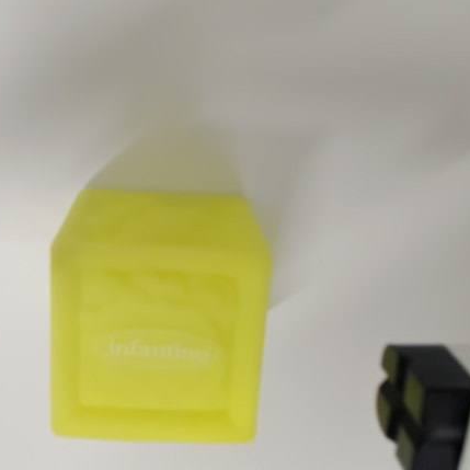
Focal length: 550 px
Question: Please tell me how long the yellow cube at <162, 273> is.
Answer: 7.4 centimeters

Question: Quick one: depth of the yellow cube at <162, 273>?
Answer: 13.7 centimeters

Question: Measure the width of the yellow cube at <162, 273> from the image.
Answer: 5.3 centimeters

